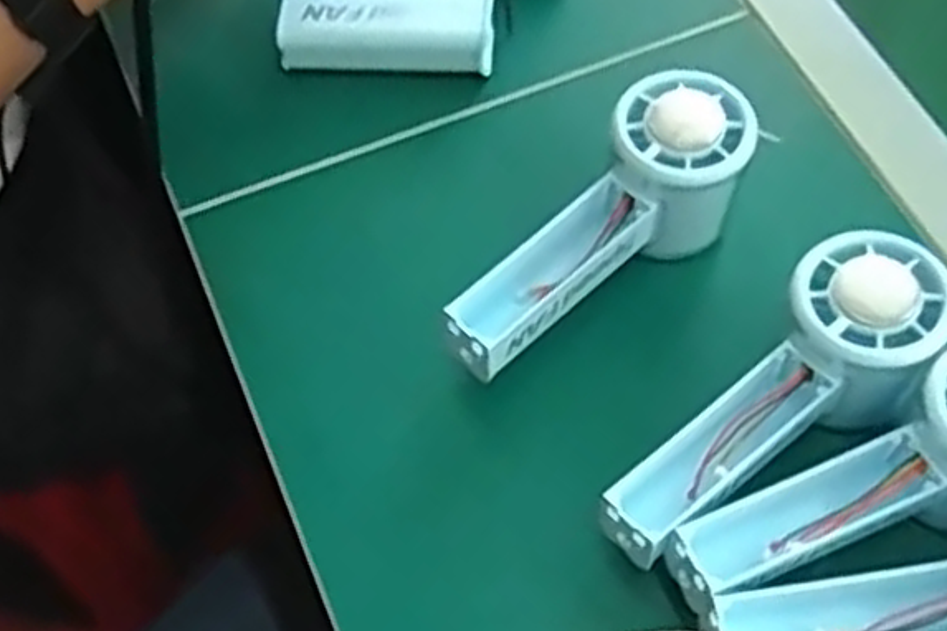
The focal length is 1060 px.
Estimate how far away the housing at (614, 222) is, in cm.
43.0
